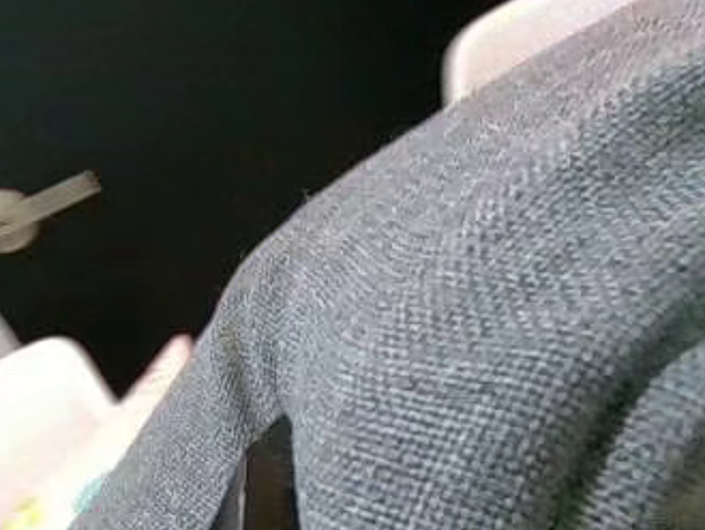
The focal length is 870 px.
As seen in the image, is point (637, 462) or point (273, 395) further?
point (273, 395)

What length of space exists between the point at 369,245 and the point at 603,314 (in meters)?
0.031

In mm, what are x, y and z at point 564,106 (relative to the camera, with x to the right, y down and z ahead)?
(20, -15, 86)

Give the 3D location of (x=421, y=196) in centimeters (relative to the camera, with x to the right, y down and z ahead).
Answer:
(0.7, -0.7, 9.3)

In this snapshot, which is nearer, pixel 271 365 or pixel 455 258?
pixel 455 258

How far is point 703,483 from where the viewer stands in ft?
0.259

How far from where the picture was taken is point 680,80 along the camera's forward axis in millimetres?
80

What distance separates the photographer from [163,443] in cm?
13.3

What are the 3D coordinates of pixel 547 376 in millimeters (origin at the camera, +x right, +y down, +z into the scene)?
(14, 8, 65)

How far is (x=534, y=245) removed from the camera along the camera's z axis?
7.3cm

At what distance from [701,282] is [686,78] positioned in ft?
0.068

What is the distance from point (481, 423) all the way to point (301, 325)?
43mm

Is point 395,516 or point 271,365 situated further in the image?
point 271,365

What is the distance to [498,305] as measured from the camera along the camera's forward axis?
0.070 m

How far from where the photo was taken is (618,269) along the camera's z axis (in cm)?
7.0

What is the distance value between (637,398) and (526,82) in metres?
0.049

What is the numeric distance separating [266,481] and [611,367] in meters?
0.035

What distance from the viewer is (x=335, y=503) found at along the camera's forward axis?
0.069 metres

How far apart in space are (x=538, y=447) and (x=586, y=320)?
1.0cm

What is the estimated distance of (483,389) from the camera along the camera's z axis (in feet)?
0.216

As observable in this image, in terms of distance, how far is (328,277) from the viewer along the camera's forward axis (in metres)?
0.101
